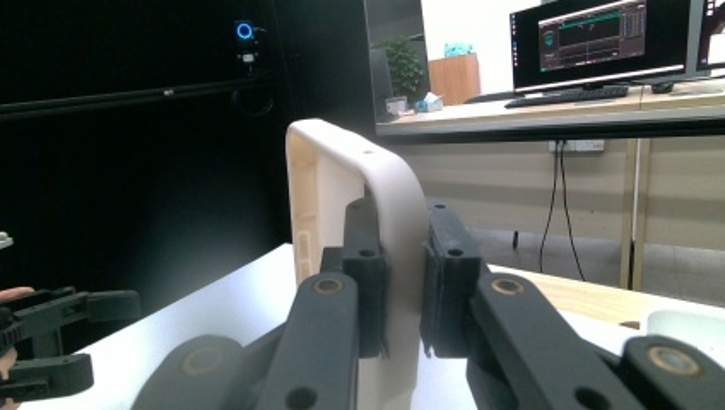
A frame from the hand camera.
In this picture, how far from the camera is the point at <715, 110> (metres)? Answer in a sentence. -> The distance from the camera to the point at <715, 110> is 0.87 metres.
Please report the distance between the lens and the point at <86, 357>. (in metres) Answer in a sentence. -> Looking through the camera, the point at <86, 357> is about 0.23 metres away.
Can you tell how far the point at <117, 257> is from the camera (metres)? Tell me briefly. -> The point at <117, 257> sits 1.23 metres from the camera.
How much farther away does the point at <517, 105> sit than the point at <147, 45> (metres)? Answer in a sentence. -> Subtracting the depth of the point at <147, 45> from that of the point at <517, 105> gives 0.32 metres.
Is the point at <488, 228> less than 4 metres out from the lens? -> Yes
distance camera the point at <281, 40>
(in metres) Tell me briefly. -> The point at <281, 40> sits 1.51 metres from the camera.
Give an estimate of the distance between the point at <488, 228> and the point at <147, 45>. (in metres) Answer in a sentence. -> The actual distance between the point at <488, 228> and the point at <147, 45> is close to 1.47 metres.
